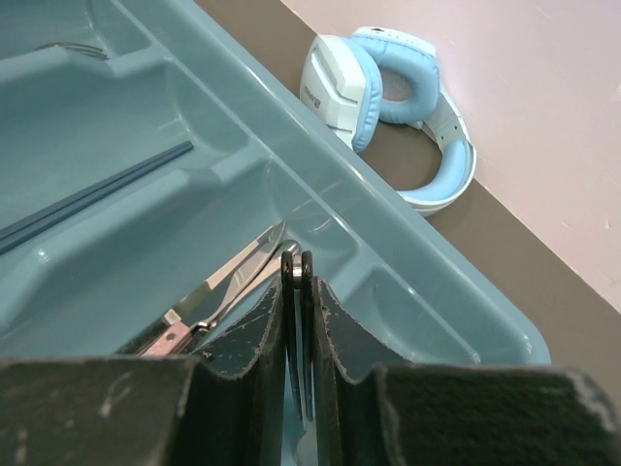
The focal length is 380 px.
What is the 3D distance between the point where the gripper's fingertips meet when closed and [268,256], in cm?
16.3

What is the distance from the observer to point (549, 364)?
0.248 meters

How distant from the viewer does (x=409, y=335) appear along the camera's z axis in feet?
1.012

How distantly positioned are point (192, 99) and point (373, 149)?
0.199 m

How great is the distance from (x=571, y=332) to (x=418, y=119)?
11.15 inches

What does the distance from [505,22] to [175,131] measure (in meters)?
0.329

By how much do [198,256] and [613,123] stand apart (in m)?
0.392

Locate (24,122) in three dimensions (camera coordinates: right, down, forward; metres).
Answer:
(-0.193, -0.077, 0.254)

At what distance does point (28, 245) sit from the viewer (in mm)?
254

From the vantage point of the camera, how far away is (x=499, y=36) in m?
0.371

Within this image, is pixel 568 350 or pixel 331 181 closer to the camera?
pixel 331 181

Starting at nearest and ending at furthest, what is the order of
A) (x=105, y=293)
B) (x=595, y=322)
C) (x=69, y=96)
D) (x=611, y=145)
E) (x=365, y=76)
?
(x=105, y=293), (x=69, y=96), (x=365, y=76), (x=611, y=145), (x=595, y=322)

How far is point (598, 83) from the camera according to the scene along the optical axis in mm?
343

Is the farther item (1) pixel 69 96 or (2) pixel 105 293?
(1) pixel 69 96

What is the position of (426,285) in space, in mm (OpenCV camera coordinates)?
(85, 36, 279)

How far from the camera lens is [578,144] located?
37.8cm

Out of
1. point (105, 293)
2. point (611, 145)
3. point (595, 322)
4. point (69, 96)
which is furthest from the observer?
point (595, 322)

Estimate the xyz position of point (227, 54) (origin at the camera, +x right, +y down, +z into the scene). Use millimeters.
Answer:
(-62, -137, 285)

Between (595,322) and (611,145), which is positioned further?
(595,322)

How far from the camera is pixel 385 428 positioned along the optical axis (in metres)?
0.036

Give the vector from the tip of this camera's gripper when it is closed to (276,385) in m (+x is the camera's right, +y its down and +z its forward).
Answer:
(-0.005, 0.016, -0.058)

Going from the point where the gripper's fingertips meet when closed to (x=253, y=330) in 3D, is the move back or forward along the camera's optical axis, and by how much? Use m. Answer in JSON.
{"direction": "back", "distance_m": 0.056}

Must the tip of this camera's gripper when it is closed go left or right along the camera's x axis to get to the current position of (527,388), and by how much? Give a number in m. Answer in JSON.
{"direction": "right", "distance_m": 0.022}

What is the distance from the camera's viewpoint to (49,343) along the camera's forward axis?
0.721 ft

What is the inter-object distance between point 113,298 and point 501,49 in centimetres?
41.3

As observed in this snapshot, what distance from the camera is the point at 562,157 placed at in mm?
394

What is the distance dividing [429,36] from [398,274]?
0.934 ft
